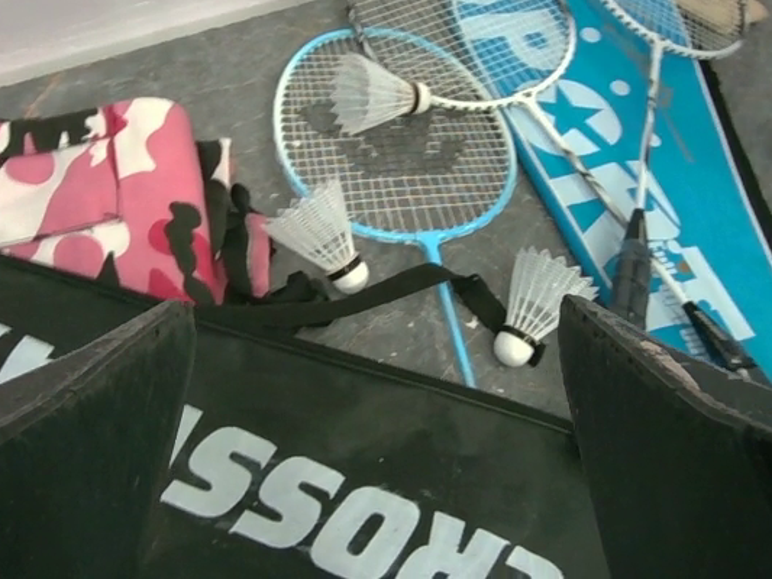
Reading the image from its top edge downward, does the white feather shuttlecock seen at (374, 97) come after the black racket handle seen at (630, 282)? no
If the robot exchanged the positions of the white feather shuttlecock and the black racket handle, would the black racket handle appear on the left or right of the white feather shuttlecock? left
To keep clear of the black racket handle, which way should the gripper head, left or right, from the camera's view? left
